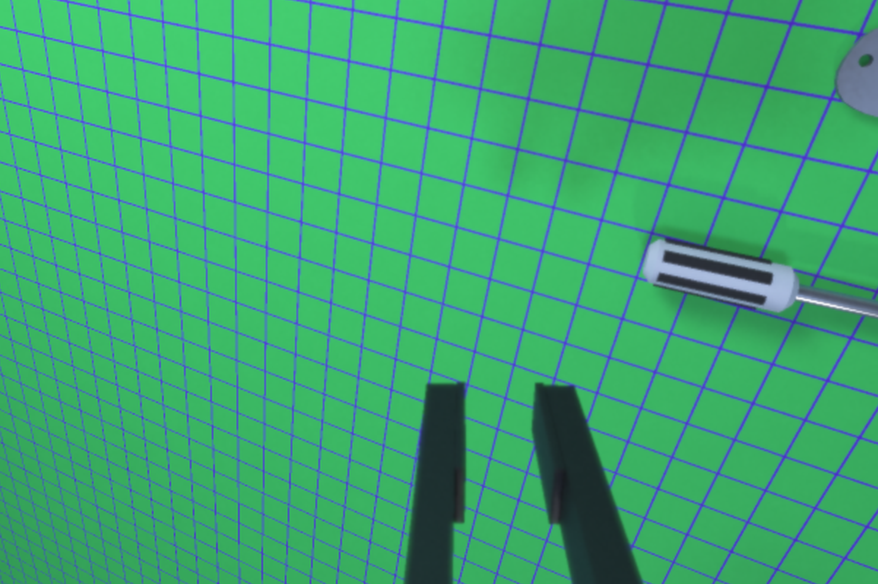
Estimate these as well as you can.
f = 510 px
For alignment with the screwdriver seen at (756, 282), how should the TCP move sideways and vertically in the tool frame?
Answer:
right 9.7cm, then up 0.3cm
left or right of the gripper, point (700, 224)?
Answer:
right
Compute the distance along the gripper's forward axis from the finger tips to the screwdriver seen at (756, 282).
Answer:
6.7cm
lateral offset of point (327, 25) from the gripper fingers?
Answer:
left 6.7cm
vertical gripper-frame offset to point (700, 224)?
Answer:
up 1.8cm
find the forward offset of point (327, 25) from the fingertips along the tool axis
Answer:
14.1cm
